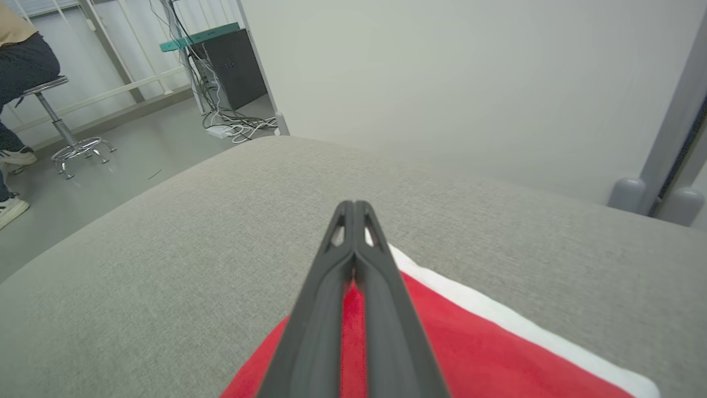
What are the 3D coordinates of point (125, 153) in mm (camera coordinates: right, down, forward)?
(-1481, -298, 1817)

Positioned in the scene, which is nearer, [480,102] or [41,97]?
[480,102]

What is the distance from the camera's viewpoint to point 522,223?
0.785ft

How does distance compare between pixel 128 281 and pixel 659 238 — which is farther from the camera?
pixel 128 281

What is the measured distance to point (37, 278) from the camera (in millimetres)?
308

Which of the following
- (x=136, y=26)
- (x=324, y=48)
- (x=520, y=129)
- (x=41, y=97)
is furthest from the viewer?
(x=136, y=26)

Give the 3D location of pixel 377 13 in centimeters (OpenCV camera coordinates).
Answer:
(4.8, -37.7, 56.3)

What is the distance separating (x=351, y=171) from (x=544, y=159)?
373mm

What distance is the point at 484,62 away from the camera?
19.01 inches

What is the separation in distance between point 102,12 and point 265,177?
281.5cm

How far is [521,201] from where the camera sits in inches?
10.54

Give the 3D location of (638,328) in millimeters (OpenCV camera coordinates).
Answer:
(163, 74, 154)

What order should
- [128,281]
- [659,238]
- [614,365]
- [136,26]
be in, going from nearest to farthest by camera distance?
[614,365] → [659,238] → [128,281] → [136,26]

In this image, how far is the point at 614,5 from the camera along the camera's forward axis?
34.0 centimetres

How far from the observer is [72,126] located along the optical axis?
2.096 metres

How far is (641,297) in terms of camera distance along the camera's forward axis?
0.551ft

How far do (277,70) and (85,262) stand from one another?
76.0cm

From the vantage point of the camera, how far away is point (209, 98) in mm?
1880

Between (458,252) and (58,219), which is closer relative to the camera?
(458,252)

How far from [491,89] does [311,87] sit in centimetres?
51.7

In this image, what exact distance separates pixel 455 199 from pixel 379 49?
0.460m

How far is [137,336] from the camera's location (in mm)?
213

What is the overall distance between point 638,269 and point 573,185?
14.43 inches
